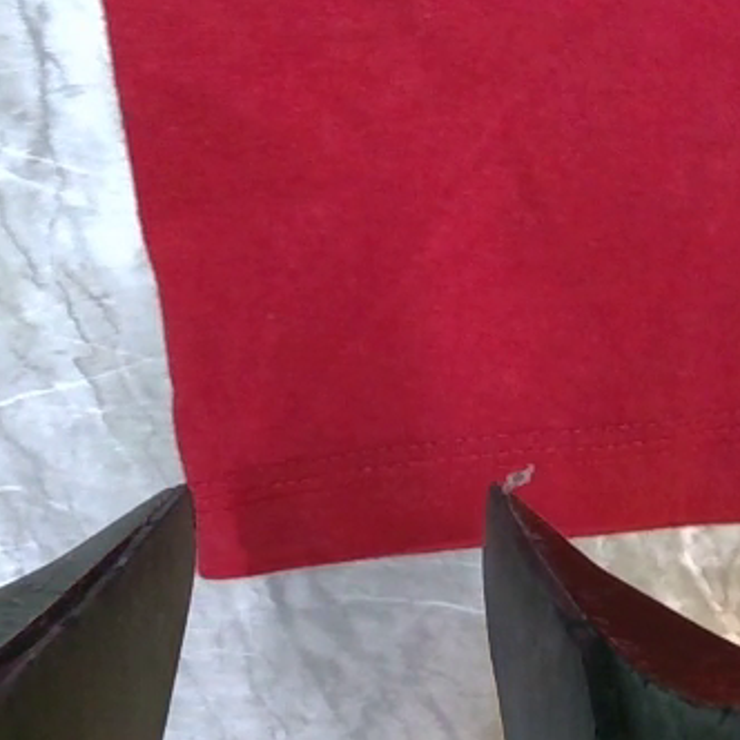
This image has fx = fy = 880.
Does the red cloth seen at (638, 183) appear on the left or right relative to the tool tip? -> right
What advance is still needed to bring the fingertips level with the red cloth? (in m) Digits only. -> 0.051
